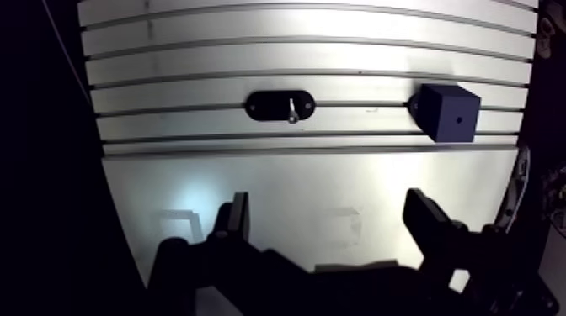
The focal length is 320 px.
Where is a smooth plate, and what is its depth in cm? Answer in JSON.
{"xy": [320, 193], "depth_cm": 55.1}
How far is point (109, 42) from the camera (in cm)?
43.3
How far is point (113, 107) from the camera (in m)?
0.482
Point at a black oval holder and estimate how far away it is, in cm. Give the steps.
Location: (279, 106)
Endpoints: (243, 106), (315, 106)
Apparent size = 315 − 243 = 72 px
Real size ≈ 10.7 cm
Depth = focal length × real size ÷ apparent size = 320 × 10.7 ÷ 72 = 47.6 cm
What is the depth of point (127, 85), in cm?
46.8
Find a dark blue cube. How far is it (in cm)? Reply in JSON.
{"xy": [449, 113], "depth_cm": 42.0}
